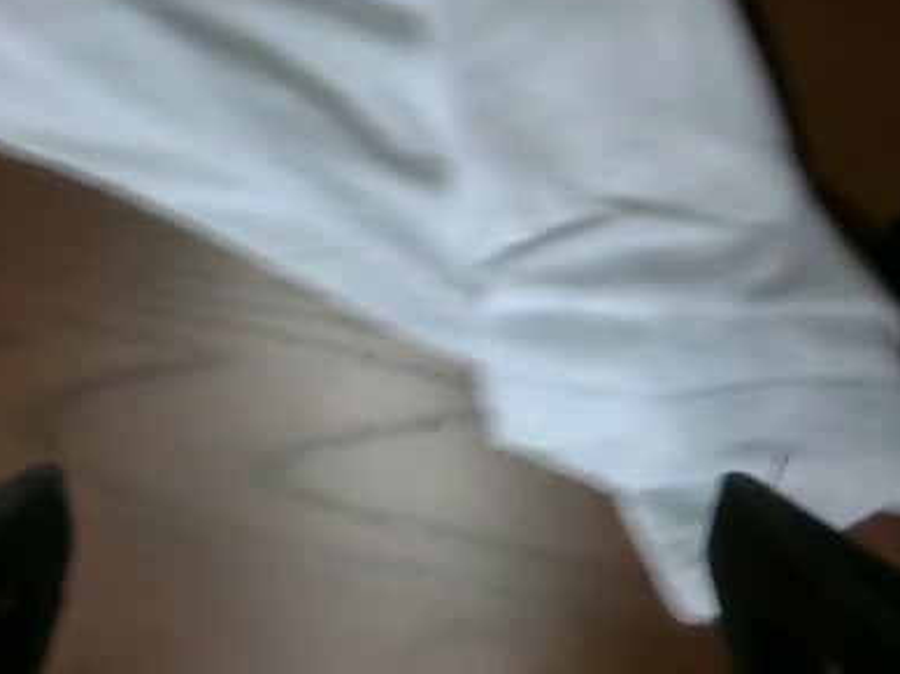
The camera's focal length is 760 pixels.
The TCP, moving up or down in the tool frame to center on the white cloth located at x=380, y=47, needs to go 32 millimetres up.
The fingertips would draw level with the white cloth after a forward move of 165 millimetres.
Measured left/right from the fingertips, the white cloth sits 4 millimetres left.
